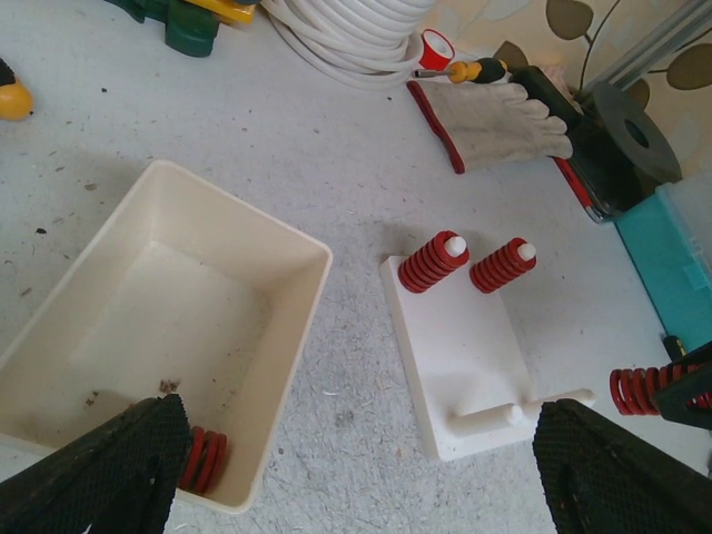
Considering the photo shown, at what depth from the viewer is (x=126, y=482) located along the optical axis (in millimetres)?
73

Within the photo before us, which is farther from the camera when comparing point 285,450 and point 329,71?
point 329,71

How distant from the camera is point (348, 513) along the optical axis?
0.879 ft

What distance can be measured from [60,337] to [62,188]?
0.11 m

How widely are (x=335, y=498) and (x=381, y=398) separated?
2.89 inches

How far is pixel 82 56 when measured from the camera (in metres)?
0.31

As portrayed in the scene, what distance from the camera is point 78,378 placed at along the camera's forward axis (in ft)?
0.73

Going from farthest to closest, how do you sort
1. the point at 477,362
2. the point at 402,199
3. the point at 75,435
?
the point at 402,199 → the point at 477,362 → the point at 75,435

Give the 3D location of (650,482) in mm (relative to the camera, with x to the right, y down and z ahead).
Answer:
(40, 29, 59)

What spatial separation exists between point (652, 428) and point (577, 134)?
44.0 centimetres

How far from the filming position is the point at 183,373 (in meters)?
0.25

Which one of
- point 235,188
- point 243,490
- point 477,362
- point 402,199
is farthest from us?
point 402,199

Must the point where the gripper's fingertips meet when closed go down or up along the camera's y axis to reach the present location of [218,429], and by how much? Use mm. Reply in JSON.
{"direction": "down", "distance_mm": 56}

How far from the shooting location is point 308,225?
1.142 feet

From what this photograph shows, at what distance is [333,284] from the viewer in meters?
0.34

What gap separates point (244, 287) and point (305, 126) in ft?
0.59

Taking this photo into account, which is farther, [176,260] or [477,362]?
[477,362]

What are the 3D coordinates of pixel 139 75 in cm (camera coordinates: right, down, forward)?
(-17.2, -15.2, 33.1)

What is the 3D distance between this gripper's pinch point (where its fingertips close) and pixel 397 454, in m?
0.23

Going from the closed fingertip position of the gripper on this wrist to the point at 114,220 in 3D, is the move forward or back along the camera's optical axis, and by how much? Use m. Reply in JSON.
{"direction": "forward", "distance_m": 0.104}

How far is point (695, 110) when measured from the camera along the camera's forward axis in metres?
0.69

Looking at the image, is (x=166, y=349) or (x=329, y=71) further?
(x=329, y=71)

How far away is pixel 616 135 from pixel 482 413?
1.697 ft

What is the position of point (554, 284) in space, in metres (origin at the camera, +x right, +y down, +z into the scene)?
(0.215, 0.013, 0.484)

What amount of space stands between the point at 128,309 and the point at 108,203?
7.5cm

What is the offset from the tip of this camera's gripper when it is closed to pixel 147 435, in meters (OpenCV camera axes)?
(-0.040, -0.004, -0.017)

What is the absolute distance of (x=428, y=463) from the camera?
1.012 feet
